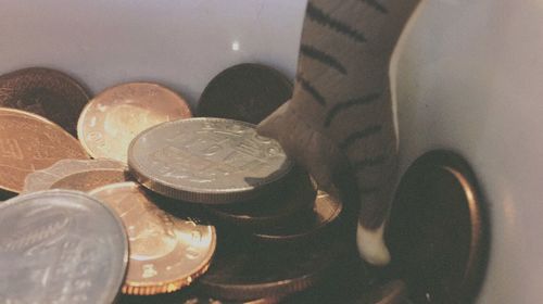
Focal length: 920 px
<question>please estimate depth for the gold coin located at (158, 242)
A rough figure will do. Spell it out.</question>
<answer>thirteen centimetres</answer>
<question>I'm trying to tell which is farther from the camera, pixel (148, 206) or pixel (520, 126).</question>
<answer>pixel (148, 206)</answer>
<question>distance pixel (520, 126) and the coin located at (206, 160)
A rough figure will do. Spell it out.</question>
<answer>five centimetres</answer>
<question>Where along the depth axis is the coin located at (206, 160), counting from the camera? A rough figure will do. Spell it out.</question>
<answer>fourteen centimetres</answer>
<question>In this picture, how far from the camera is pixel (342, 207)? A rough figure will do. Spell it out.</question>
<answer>fourteen centimetres</answer>
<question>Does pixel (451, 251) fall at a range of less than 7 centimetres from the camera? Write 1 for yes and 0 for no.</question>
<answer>0</answer>
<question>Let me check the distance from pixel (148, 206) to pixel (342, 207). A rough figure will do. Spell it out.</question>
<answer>three centimetres</answer>
